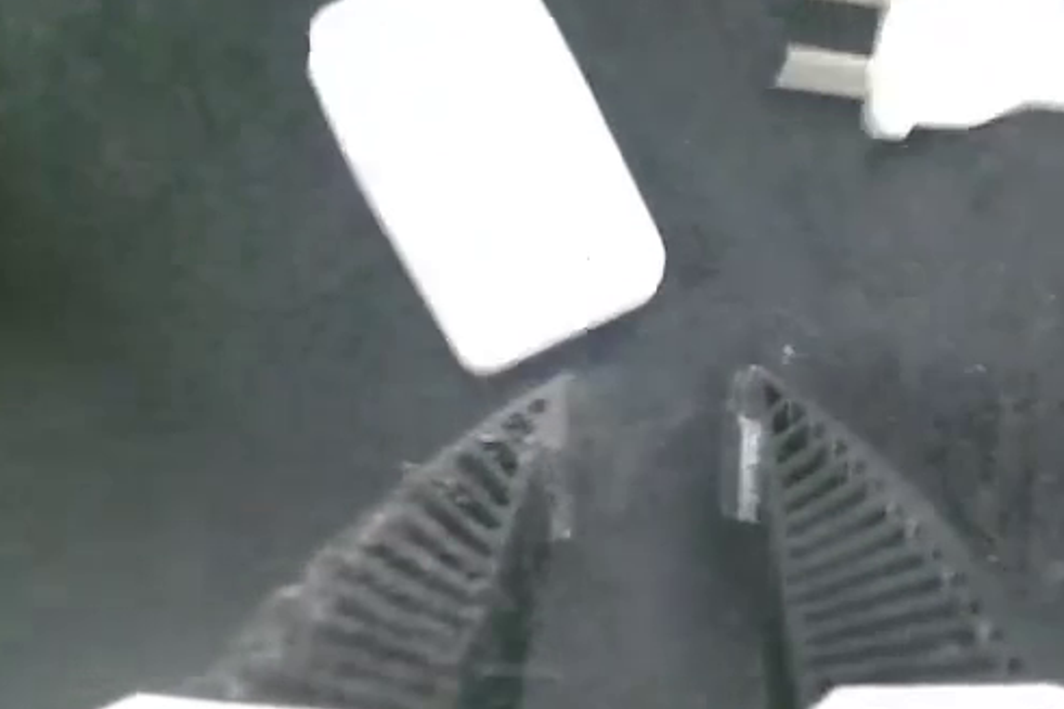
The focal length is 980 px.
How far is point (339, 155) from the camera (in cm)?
14.0
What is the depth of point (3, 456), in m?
0.147
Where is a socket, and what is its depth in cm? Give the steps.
Location: (482, 142)
Opposite edges: (360, 187), (581, 76)
Span in the image = √((581 − 360)² + (187 − 76)²) = 247 px
Physical span ≈ 3.3 cm
Distance from the camera = focal length × physical span ÷ span in the image = 980 × 3.3 ÷ 247 = 13.1 cm
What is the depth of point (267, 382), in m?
0.147
